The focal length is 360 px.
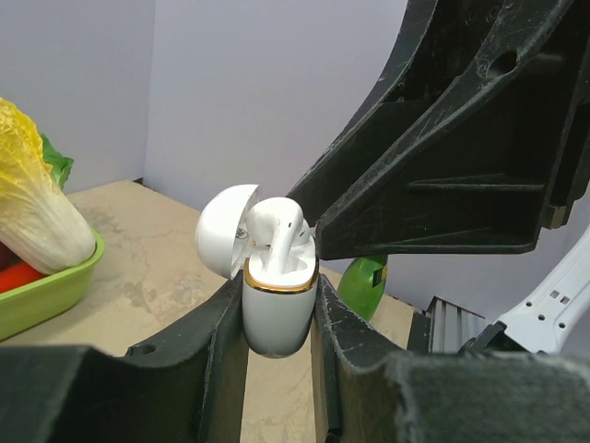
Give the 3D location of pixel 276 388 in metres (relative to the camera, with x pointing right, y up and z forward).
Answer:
(-0.030, -0.200, 0.438)

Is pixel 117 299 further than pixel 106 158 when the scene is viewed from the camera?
No

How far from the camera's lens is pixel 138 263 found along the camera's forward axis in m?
0.579

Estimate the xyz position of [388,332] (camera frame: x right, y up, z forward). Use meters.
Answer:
(0.144, -0.177, 0.587)

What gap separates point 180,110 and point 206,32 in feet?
0.563

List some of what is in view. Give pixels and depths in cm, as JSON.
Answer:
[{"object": "charging case", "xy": [277, 315], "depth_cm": 10.0}]

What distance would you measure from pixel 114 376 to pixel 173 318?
1.618 ft

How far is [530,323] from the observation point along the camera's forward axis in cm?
37.3

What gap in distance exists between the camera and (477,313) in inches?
26.94

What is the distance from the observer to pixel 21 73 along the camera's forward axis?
1.846 feet

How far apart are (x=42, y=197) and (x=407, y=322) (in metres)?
0.559

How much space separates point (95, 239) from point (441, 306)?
1.964ft

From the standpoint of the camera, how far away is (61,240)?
39.9 centimetres

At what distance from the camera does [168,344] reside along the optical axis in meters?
0.076

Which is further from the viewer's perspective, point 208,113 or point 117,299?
point 208,113

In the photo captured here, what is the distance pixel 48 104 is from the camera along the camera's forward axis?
0.616 metres

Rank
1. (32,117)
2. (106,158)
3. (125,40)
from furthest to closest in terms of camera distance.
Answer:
(106,158) > (125,40) > (32,117)

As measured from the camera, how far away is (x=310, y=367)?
1.573 ft
